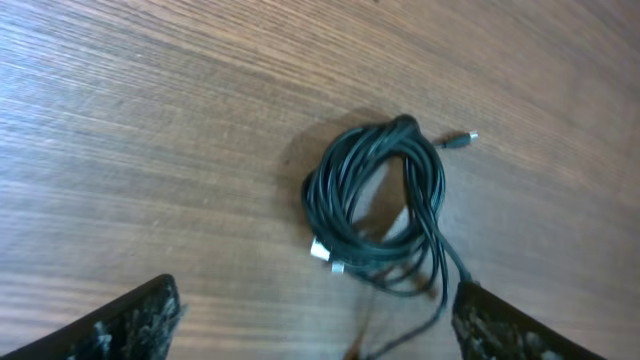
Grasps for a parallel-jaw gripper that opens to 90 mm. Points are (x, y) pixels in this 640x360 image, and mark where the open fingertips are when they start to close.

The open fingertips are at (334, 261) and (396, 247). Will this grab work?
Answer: No

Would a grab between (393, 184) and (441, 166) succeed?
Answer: Yes

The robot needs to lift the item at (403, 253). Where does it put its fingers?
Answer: [[357, 288], [375, 219]]

